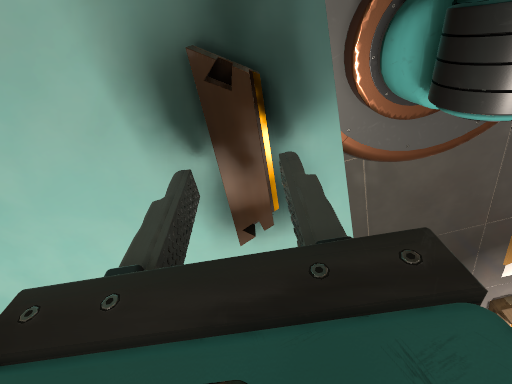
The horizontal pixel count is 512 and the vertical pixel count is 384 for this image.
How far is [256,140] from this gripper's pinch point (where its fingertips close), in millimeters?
26

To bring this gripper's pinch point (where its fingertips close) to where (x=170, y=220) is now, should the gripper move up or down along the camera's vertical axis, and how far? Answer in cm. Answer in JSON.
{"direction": "down", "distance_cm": 2.2}

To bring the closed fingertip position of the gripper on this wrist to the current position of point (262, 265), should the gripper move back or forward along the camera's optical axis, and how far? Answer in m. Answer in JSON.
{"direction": "back", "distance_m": 0.089}

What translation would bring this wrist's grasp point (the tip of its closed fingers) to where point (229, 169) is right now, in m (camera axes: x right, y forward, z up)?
(-0.007, 0.017, 0.005)

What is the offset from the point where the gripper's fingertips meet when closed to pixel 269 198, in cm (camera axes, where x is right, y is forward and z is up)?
(2.1, 3.2, -1.4)

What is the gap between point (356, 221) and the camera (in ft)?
4.228

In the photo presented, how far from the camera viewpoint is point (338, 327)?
0.048 meters

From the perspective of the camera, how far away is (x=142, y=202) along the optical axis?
0.206 meters

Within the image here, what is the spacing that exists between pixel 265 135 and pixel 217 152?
35mm

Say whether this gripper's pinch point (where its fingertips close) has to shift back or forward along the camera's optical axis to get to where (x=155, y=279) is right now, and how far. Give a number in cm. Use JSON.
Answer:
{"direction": "back", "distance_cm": 8.7}

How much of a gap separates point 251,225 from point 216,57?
12.5 cm

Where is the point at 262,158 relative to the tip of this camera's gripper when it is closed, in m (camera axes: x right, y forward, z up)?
(0.015, 0.014, 0.012)

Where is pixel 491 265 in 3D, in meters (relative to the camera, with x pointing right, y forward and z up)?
(1.410, 1.528, -0.440)

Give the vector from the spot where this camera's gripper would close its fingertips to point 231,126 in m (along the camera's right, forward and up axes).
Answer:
(-0.004, 0.001, 0.030)

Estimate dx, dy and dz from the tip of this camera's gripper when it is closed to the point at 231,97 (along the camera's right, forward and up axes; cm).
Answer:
(-0.3, -0.8, 4.4)

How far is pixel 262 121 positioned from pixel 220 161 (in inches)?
1.50

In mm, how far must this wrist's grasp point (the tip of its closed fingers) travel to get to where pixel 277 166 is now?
51

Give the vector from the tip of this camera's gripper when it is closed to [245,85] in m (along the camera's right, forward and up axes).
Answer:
(0.005, -0.011, 0.049)

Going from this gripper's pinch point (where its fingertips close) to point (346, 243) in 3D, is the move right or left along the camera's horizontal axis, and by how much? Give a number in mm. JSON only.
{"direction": "right", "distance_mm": 34}

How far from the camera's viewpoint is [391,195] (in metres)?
1.209
